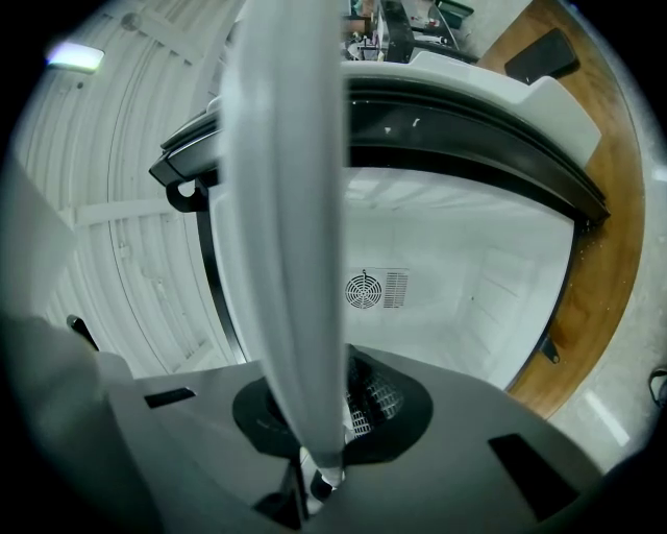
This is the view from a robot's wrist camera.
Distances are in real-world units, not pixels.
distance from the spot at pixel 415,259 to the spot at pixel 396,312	13.4 cm
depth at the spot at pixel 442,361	30.7 cm
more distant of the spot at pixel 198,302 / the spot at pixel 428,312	the spot at pixel 198,302
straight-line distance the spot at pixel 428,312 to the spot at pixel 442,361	13.1 cm
